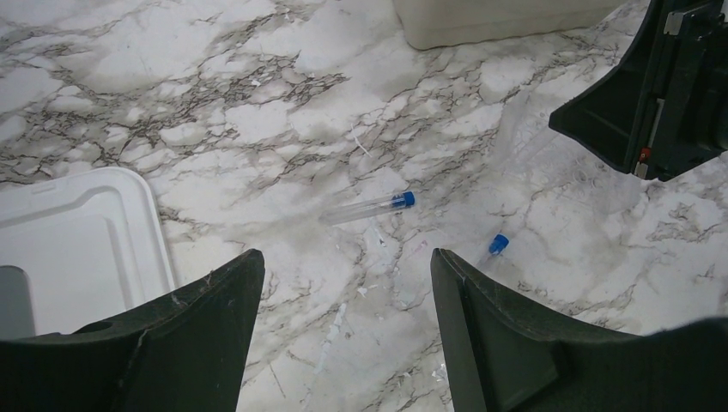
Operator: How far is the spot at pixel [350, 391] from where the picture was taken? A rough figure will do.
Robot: Somewhere near 30 cm.
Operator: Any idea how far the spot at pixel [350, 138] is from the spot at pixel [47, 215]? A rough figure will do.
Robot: roughly 25 cm
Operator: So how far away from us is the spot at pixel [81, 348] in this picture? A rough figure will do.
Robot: Depth: 5 cm.
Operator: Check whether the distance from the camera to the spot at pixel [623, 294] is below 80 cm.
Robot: yes
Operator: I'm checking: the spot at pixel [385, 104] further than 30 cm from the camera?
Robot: yes
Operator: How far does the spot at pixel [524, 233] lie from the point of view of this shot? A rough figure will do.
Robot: Close to 35 cm.
